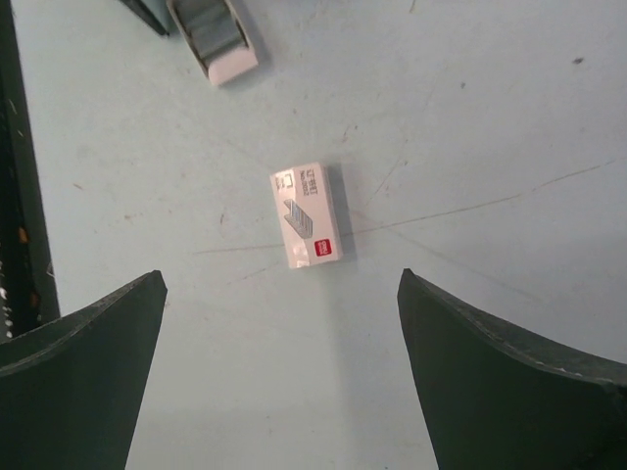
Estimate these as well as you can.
object width the small box at (x=299, y=183) (mm): 29
physical length of the small box at (x=299, y=183) (mm): 53
the small box at (x=299, y=183) depth (from camera) (mm): 227
